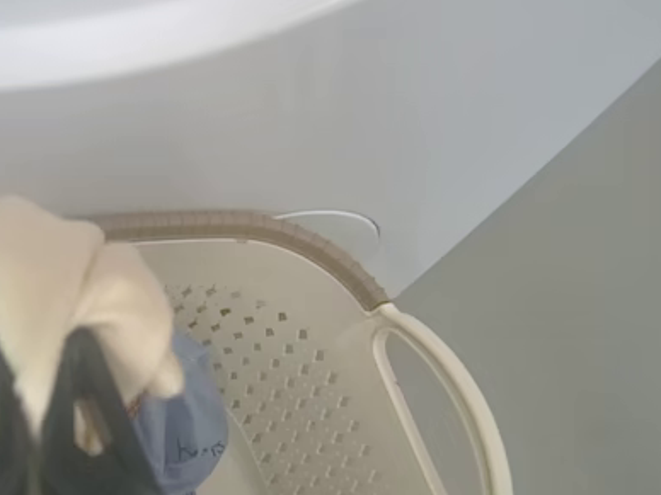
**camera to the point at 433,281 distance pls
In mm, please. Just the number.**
579

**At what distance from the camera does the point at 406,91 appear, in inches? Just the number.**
13.1

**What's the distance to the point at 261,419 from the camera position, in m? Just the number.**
0.442

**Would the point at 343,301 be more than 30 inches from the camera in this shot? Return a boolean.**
False

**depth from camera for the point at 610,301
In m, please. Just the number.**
0.630

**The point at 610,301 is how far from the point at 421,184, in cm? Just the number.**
26.7

